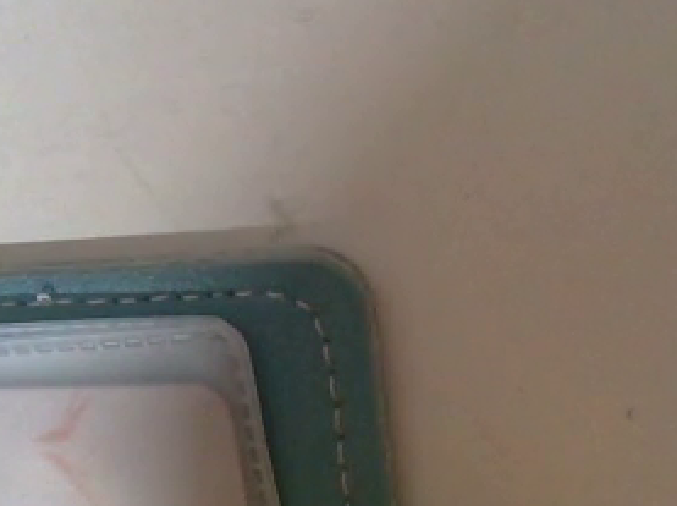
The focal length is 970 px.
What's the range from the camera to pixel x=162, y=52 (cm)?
7.8
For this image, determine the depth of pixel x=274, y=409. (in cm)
8.1
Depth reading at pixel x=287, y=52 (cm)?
7.6
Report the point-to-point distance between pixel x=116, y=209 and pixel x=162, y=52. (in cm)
1.4
